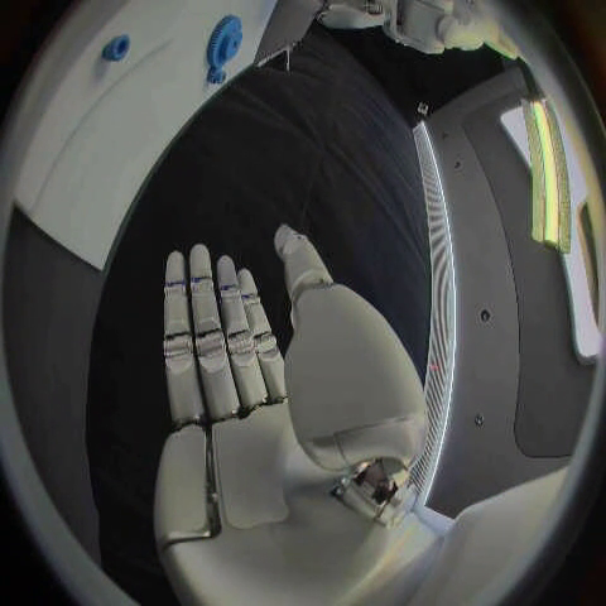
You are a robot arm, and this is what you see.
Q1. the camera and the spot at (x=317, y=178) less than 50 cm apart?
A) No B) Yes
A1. A

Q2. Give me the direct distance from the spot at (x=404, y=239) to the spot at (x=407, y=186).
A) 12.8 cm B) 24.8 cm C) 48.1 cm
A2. C

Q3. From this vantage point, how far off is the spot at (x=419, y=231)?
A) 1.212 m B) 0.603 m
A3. A

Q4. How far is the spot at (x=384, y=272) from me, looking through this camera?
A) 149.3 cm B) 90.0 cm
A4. B

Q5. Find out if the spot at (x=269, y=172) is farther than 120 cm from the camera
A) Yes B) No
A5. B

